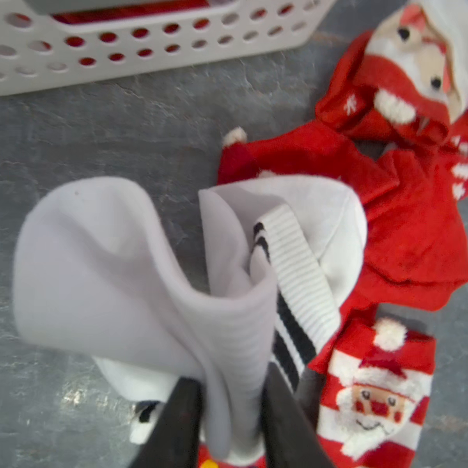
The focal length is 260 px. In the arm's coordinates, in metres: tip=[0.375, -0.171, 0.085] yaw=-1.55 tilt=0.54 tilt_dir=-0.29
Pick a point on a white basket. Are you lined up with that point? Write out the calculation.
White basket: at (11, 54)
Going straight down, the gripper lands at: (204, 322)
Error right in the picture ≈ -0.091 m
Error up in the picture ≈ 0.126 m
Picture right, in the arm's axes = (cos(yaw), sin(yaw)) = (cos(-1.55), sin(-1.55)) = (0.021, -1.000)
Picture up, in the arm's axes = (-sin(yaw), cos(yaw)) = (1.000, 0.021)
Move = error right · picture right + error up · picture up = -0.091 · (0.021, -1.000) + 0.126 · (1.000, 0.021) = (0.124, 0.094) m
Goal = tip + move = (0.375, -0.171) + (0.124, 0.094) = (0.499, -0.077) m
Distance to move = √(0.124² + 0.094²) = 0.156 m
Lined up (within 0.02 m)? 0.156 ≥ 0.02, so no
